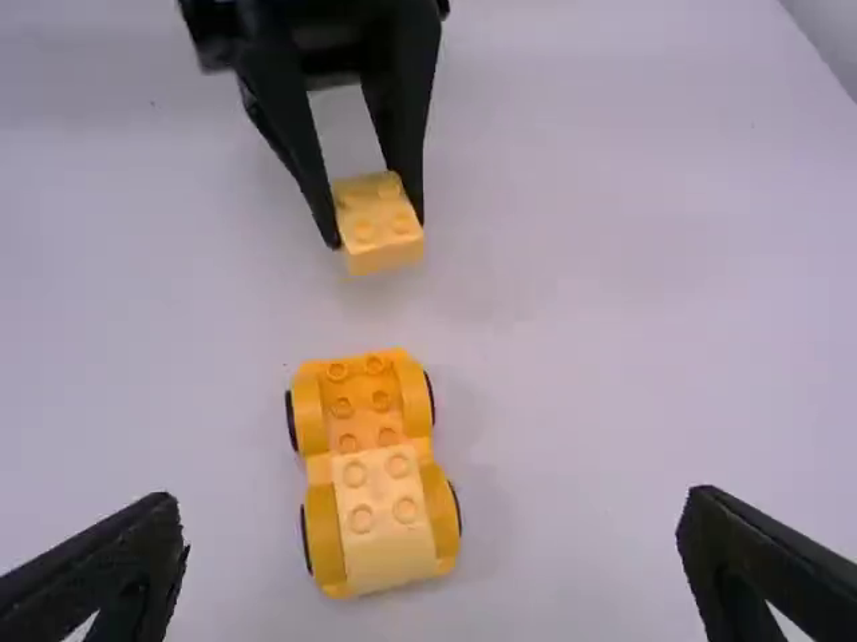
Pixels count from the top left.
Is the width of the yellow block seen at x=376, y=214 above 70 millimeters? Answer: no
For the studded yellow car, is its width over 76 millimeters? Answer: no
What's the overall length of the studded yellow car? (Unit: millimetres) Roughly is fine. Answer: 92
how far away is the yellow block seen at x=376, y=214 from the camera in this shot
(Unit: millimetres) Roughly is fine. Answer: 212
